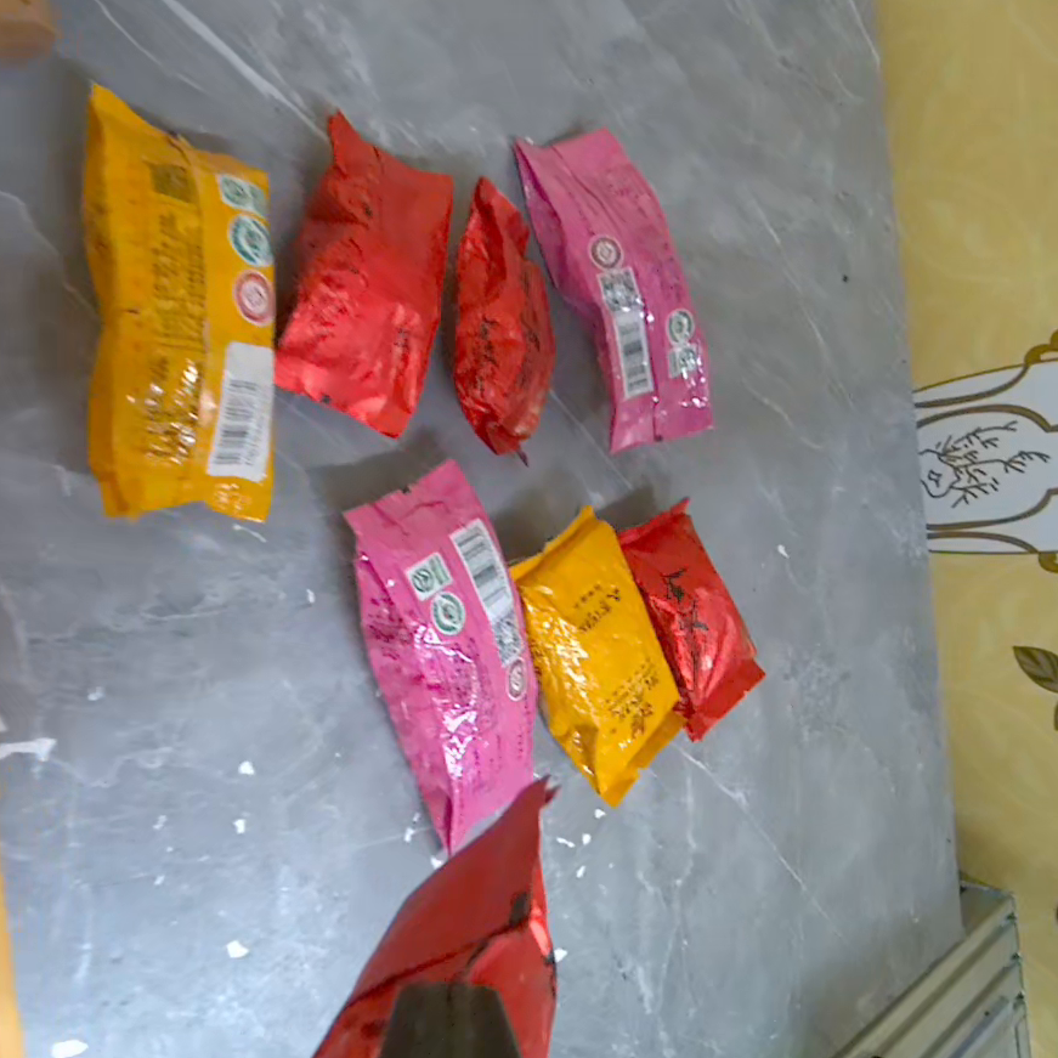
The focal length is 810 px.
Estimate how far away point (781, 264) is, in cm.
48.5
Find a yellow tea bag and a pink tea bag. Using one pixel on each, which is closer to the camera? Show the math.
Yellow tea bag: at (179, 236), depth ≈ 23.3 cm
Pink tea bag: at (600, 225), depth ≈ 34.9 cm
Compare the depths: 23.3 < 34.9
Answer: yellow tea bag
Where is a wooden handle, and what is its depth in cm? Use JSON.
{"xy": [17, 3], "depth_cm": 22.5}
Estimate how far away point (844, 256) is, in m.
0.53
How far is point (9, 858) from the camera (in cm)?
23.7
